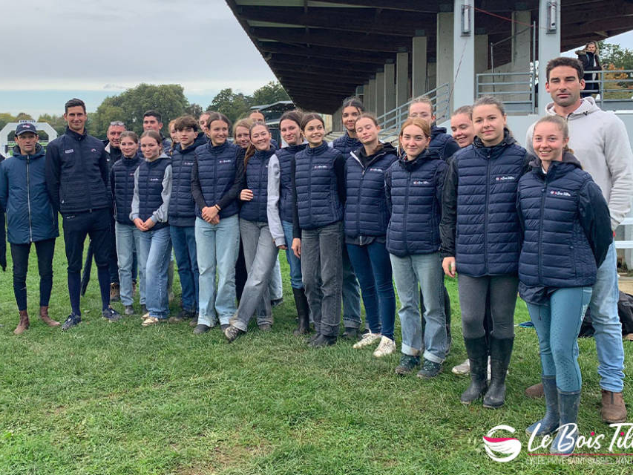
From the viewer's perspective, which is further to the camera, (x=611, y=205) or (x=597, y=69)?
(x=597, y=69)

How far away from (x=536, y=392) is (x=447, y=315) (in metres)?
0.97

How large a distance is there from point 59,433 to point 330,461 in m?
1.66

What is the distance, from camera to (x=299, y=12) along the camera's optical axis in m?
16.7

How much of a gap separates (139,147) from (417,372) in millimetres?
4158

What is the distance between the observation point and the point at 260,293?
577 cm

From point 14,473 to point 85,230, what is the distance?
10.8ft

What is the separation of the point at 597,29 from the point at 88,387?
2044cm

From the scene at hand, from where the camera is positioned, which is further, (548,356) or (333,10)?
(333,10)

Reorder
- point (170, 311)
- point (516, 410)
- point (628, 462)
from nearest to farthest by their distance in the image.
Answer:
point (628, 462) < point (516, 410) < point (170, 311)

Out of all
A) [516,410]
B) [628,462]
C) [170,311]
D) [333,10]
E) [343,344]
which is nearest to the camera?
[628,462]

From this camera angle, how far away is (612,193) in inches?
148

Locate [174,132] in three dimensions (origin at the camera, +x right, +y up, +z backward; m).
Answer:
(-1.42, 1.04, -6.22)

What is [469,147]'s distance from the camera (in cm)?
394

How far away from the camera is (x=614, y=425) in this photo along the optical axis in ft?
11.9

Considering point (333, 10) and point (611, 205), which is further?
point (333, 10)

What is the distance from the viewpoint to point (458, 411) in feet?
12.9

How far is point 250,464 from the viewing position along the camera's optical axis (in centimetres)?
331

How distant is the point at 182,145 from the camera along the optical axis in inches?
243

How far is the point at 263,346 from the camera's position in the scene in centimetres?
542

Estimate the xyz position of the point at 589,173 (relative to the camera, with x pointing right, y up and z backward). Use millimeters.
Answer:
(1614, 380, -3759)

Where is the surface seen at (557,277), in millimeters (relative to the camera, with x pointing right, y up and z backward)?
(1273, -214, -3354)

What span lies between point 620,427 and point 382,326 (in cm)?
196
